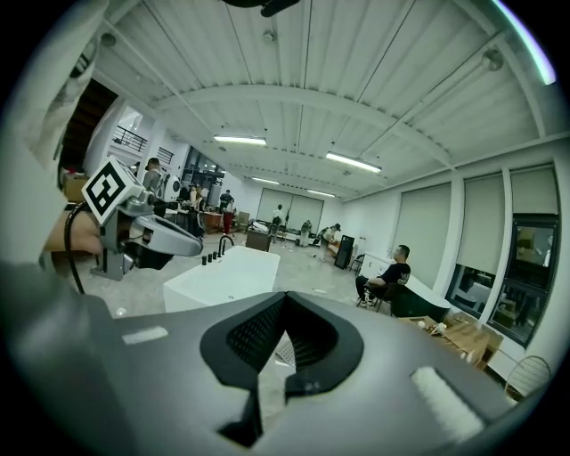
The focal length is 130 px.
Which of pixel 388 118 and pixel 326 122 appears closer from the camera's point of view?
pixel 388 118

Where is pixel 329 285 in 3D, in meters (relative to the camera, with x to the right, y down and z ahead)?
(0.872, 1.309, 2.591)

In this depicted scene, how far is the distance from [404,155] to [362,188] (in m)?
2.483

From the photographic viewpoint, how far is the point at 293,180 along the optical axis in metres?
4.697

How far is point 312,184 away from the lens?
4.691 m

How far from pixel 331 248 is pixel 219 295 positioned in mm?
5319

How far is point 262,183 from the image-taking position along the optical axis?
4957 millimetres

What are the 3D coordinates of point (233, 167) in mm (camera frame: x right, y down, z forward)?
(-2053, -2117, 4658)

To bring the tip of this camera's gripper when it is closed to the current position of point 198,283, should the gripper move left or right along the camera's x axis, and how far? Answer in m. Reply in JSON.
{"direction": "left", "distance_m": 0.667}

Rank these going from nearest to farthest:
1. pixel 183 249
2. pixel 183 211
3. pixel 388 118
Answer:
pixel 183 249, pixel 388 118, pixel 183 211

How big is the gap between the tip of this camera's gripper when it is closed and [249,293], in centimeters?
99.8

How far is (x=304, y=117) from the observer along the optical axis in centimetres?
185.0

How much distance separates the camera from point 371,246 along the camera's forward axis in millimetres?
3660

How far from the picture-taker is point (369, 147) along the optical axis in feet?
6.134

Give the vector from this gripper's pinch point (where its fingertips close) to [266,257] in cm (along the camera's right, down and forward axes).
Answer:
(-29.3, 44.2, 175.5)

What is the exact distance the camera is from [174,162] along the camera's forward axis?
4.862m

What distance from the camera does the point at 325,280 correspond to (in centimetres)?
280.3

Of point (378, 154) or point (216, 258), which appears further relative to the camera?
point (378, 154)

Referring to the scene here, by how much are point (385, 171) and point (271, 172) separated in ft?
11.924

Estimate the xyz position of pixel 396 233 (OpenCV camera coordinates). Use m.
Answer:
(2.801, 0.268, 2.859)

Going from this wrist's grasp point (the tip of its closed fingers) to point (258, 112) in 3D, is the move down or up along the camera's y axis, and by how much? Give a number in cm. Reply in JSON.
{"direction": "up", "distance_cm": 198.1}

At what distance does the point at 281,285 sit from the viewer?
2.248 metres

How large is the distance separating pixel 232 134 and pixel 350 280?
180.85 inches

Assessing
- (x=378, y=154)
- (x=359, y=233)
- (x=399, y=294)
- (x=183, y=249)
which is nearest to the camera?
(x=183, y=249)

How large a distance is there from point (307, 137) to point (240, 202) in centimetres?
359.1

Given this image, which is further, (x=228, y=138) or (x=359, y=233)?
(x=359, y=233)

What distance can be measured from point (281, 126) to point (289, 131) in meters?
0.178
